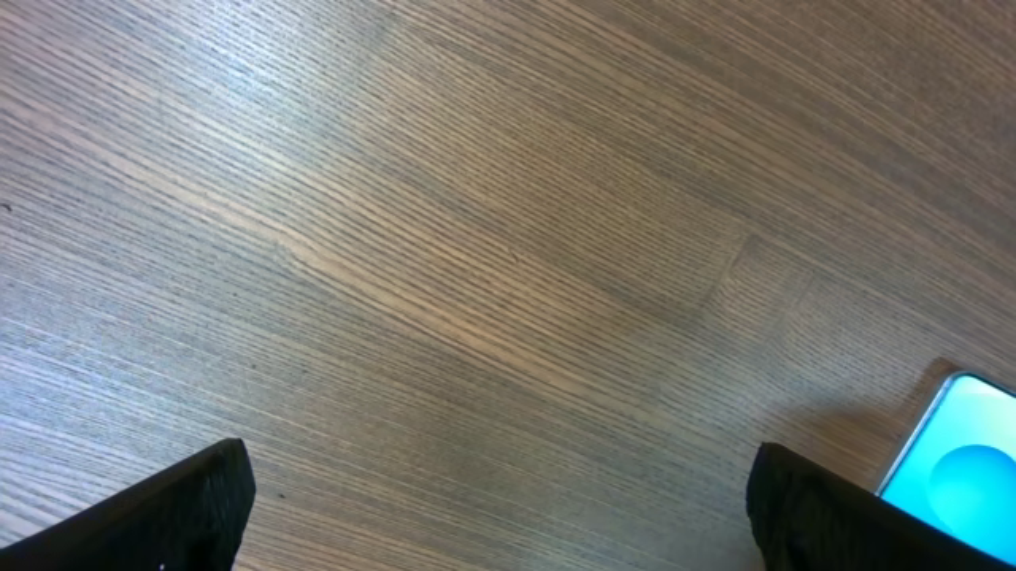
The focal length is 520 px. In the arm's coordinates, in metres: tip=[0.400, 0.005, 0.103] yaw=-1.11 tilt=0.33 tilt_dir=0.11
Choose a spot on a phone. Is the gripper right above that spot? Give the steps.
Phone: pixel (950, 481)
Spot straight below the gripper: (473, 329)
Error right in the picture ~ 0.225 m
Error up in the picture ~ -0.076 m
Picture right, in the arm's axes = (cos(yaw), sin(yaw)) = (cos(-1.11), sin(-1.11)) = (0.445, -0.896)
Picture up, in the arm's axes = (-sin(yaw), cos(yaw)) = (0.896, 0.445)
Move = error right * picture right + error up * picture up = 0.225 * (0.445, -0.896) + (-0.076) * (0.896, 0.445) = (0.032, -0.235) m
New position = tip + move = (0.400, 0.005) + (0.032, -0.235) = (0.432, -0.230) m
Distance to move = sqrt(0.032**2 + (-0.235)**2) = 0.237 m
Lined up (within 0.02 m)? 0.237 >= 0.02, so no
